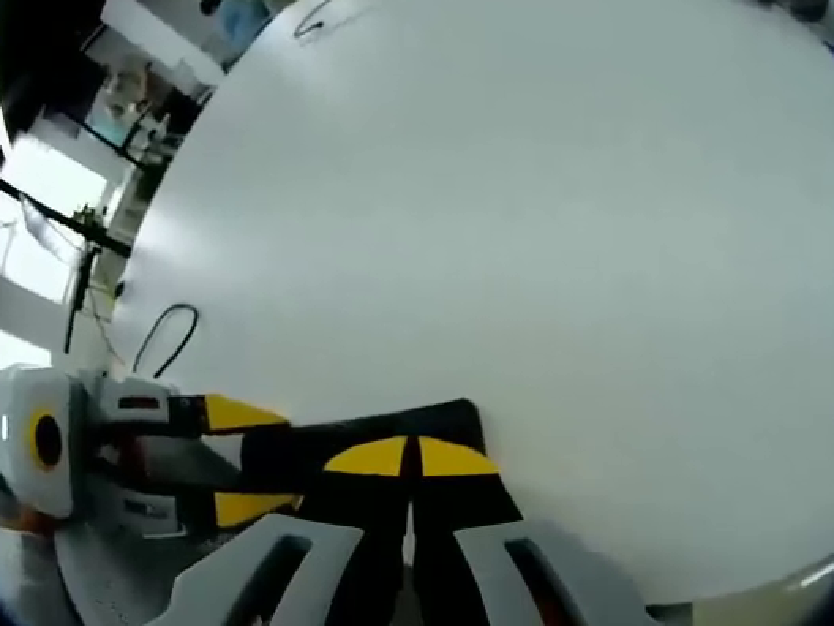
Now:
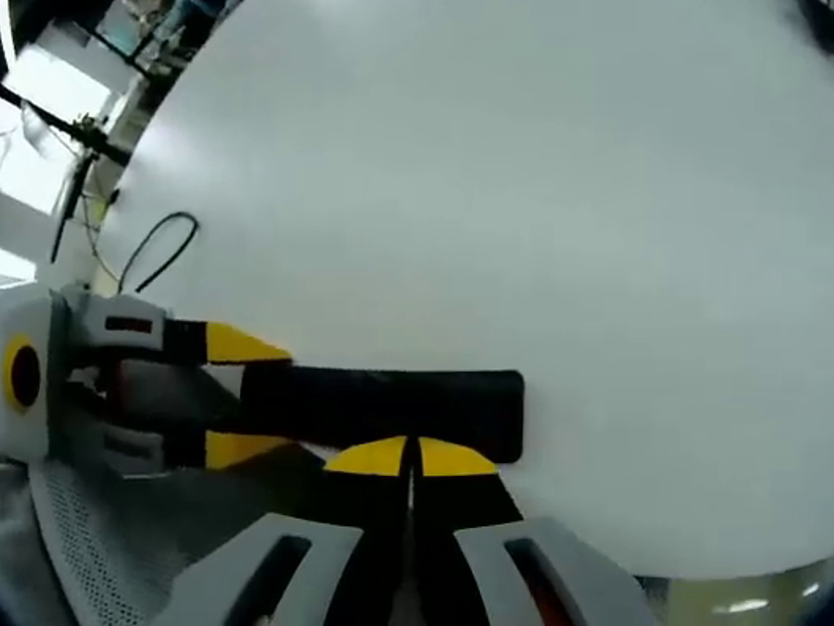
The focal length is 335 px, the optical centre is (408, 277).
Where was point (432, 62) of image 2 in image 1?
[392, 125]
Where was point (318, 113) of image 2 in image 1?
[295, 192]
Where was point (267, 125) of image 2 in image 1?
[251, 210]
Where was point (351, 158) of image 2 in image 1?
[328, 234]
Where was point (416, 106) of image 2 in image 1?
[381, 173]
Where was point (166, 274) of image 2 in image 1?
[175, 364]
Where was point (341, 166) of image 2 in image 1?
[320, 243]
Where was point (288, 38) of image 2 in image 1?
[262, 120]
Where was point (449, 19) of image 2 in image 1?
[404, 79]
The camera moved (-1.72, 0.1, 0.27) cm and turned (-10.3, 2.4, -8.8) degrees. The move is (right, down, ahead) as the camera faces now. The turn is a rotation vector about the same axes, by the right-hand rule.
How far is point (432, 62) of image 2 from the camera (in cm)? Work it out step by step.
In image 1: (392, 125)
Lens distortion: too large to triangulate
Estimated depth ≈ 19.7 cm
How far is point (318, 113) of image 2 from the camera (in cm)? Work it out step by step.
In image 1: (295, 192)
Lens distortion: too large to triangulate
Estimated depth ≈ 23.0 cm
